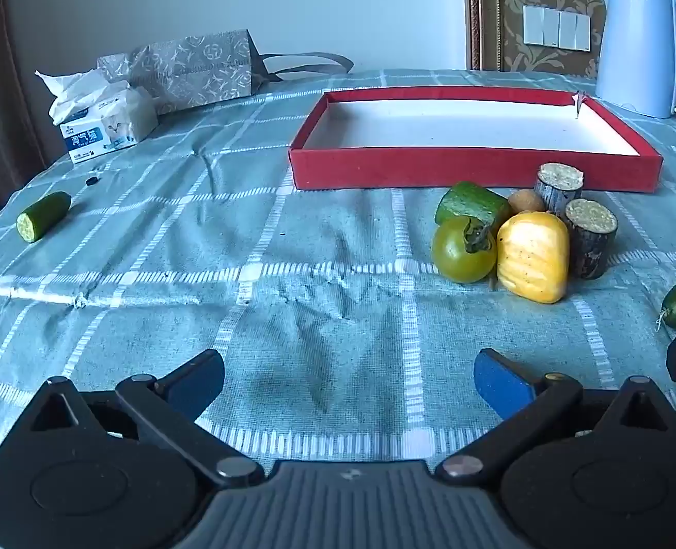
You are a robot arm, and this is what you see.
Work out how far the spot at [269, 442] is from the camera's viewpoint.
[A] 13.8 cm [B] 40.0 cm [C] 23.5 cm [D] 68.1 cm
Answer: A
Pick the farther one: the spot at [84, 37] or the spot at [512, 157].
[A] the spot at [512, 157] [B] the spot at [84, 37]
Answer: B
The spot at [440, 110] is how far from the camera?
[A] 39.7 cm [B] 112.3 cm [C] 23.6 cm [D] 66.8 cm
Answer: A
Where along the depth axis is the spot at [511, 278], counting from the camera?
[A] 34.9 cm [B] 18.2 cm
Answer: B
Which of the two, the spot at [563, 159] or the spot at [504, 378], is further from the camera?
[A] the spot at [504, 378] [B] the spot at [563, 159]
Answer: B
